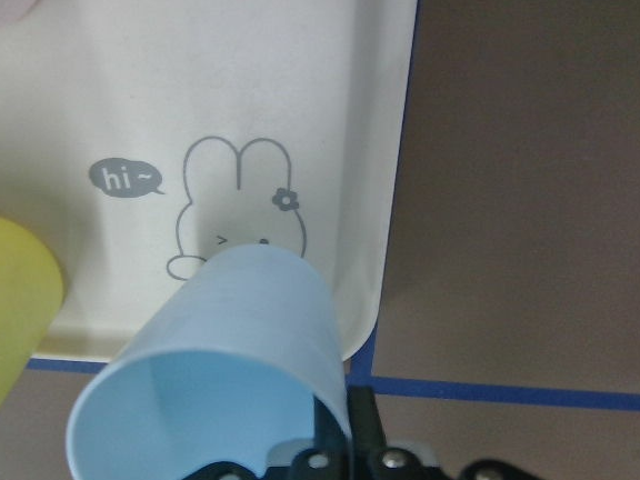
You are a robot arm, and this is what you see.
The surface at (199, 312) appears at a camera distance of 13.4 cm.
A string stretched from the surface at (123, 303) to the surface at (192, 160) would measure 7.3 cm.
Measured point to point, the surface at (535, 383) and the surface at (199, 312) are 17.7 cm apart.
